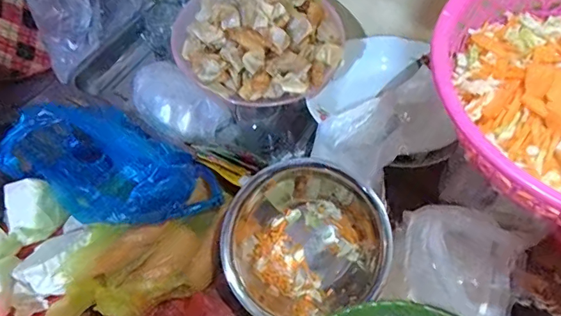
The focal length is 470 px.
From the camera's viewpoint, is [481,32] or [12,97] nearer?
[481,32]

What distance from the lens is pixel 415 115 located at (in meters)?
0.55

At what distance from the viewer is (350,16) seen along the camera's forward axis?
678 mm

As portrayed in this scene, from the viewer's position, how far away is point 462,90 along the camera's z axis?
39.3 cm

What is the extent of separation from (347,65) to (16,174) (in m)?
0.46

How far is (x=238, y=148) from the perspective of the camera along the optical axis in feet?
2.05

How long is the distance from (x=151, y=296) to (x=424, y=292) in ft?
0.94

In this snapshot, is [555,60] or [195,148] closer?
[555,60]

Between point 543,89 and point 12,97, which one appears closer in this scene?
point 543,89

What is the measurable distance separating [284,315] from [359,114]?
0.768 feet

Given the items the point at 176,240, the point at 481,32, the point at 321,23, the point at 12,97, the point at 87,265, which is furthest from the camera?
the point at 12,97

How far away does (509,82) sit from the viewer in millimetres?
390

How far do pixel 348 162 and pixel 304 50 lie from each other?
0.15m

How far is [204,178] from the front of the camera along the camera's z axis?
0.56 meters

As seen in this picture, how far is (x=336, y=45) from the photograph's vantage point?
0.57 metres

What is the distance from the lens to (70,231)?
0.59 meters

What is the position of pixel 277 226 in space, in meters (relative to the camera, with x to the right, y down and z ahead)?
(-0.003, 0.083, 0.573)

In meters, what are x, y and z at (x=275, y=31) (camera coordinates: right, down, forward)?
(-0.006, -0.146, 0.531)

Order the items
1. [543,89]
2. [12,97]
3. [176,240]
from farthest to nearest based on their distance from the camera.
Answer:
[12,97] → [176,240] → [543,89]

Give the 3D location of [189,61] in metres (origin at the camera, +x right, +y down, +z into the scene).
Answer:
(-0.110, -0.118, 0.563)

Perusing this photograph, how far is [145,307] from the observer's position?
51.2cm

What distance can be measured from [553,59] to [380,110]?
184 millimetres

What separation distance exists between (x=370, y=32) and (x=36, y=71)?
59.0 cm
